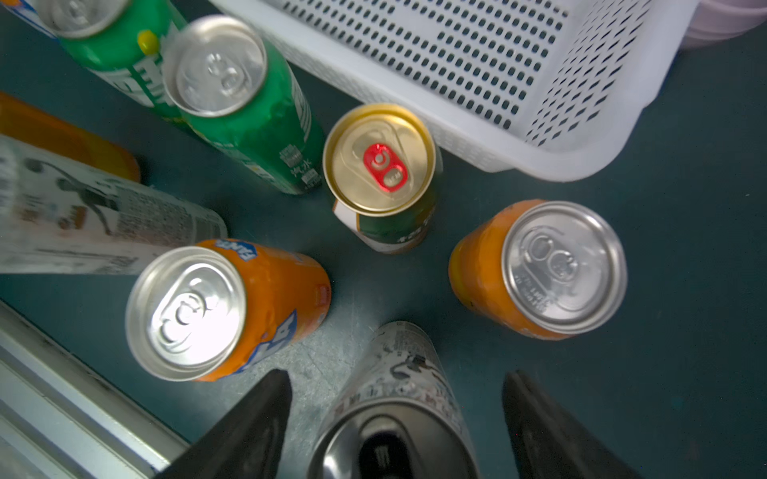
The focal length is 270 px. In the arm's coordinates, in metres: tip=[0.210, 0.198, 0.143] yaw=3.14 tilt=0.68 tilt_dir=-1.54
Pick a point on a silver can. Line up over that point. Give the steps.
Silver can: at (387, 391)
Spot straight below the gripper: (392, 387)
Gap right in the image ≈ -0.001 m
Gap up in the image ≈ 0.003 m
Image right, in the arm's axes = (cos(yaw), sin(yaw)) = (cos(3.14), sin(3.14)) = (-1.000, 0.002)
Image up, in the arm's axes = (-sin(yaw), cos(yaw)) = (-0.002, -1.000)
Move = gap right × image right + gap up × image up = -0.001 × (-1.000, 0.002) + 0.003 × (-0.002, -1.000) = (0.001, -0.003) m
Goal = tip + move = (0.210, 0.198) + (0.001, -0.003) = (0.211, 0.195) m
Length of the move = √(0.001² + (-0.003)²) = 0.003 m
Lined up already (within 0.02 m)? 0.003 < 0.02, so yes
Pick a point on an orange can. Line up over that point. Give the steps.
Orange can: at (536, 270)
Spot straight below the gripper: (392, 387)
Gap right in the image ≈ 0.062 m
Gap up in the image ≈ 0.040 m
Image right, in the arm's axes = (cos(yaw), sin(yaw)) = (cos(3.14), sin(3.14)) = (-1.000, 0.002)
Image up, in the arm's axes = (-sin(yaw), cos(yaw)) = (-0.002, -1.000)
Move = gap right × image right + gap up × image up = 0.062 × (-1.000, 0.002) + 0.040 × (-0.002, -1.000) = (-0.062, -0.040) m
Goal = tip + move = (0.210, 0.198) + (-0.062, -0.040) = (0.148, 0.158) m
Length of the move = √((-0.062)² + (-0.040)²) = 0.074 m
Lined up already (within 0.02 m)? 0.074 ≥ 0.02, so no
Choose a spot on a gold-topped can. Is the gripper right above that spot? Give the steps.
Gold-topped can: at (382, 158)
Spot straight below the gripper: (392, 387)
Gap right in the image ≈ -0.005 m
Gap up in the image ≈ 0.089 m
Image right, in the arm's axes = (cos(yaw), sin(yaw)) = (cos(3.14), sin(3.14)) = (-1.000, 0.002)
Image up, in the arm's axes = (-sin(yaw), cos(yaw)) = (-0.002, -1.000)
Move = gap right × image right + gap up × image up = -0.005 × (-1.000, 0.002) + 0.089 × (-0.002, -1.000) = (0.005, -0.089) m
Goal = tip + move = (0.210, 0.198) + (0.005, -0.089) = (0.215, 0.109) m
Length of the move = √(0.005² + (-0.089)²) = 0.089 m
Lined up (within 0.02 m)? 0.089 ≥ 0.02, so no
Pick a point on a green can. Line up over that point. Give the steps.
Green can: at (233, 87)
Spot straight below the gripper: (392, 387)
Gap right in the image ≈ -0.081 m
Gap up in the image ≈ 0.126 m
Image right, in the arm's axes = (cos(yaw), sin(yaw)) = (cos(3.14), sin(3.14)) = (-1.000, 0.002)
Image up, in the arm's axes = (-sin(yaw), cos(yaw)) = (-0.002, -1.000)
Move = gap right × image right + gap up × image up = -0.081 × (-1.000, 0.002) + 0.126 × (-0.002, -1.000) = (0.081, -0.126) m
Goal = tip + move = (0.210, 0.198) + (0.081, -0.126) = (0.291, 0.072) m
Length of the move = √(0.081² + (-0.126)²) = 0.150 m
Lined up already (within 0.02 m)? 0.150 ≥ 0.02, so no
